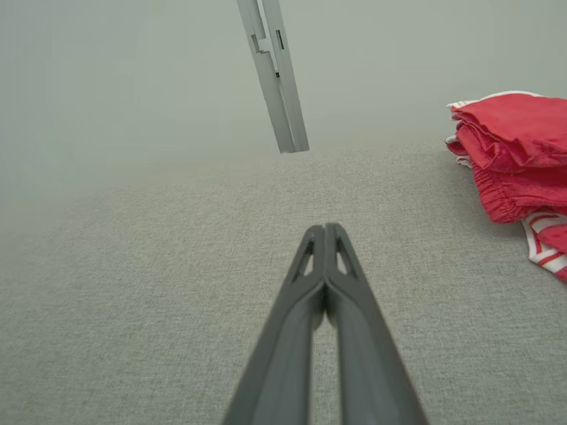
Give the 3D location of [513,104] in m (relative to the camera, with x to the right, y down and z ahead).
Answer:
(0.210, -0.099, 0.271)

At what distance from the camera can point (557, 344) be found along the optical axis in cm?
16.0

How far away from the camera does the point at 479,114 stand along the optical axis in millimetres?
247

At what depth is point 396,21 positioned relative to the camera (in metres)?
0.582

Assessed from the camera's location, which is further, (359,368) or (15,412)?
(15,412)

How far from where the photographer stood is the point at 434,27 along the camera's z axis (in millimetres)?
576

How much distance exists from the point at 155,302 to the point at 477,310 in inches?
9.09

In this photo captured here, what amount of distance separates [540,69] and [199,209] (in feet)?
2.277

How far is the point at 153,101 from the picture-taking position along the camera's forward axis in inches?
30.41

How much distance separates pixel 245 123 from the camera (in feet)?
2.515

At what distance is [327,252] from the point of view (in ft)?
0.295

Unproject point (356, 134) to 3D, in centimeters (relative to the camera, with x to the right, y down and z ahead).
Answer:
(16.6, -18.0, 72.2)

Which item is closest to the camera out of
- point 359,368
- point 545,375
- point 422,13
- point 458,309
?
point 359,368

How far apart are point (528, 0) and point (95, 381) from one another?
811 mm

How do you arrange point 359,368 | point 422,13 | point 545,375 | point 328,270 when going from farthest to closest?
point 422,13 → point 545,375 → point 328,270 → point 359,368

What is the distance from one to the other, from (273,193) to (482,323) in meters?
0.235

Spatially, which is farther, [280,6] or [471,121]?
[280,6]

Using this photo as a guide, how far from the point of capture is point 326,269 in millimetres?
84

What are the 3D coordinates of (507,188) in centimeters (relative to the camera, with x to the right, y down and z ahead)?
(15.4, -1.7, 20.7)

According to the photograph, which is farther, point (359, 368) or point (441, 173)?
point (441, 173)

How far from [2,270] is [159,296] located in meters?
0.232

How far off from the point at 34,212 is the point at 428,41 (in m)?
0.734

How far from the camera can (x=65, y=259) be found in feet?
1.144
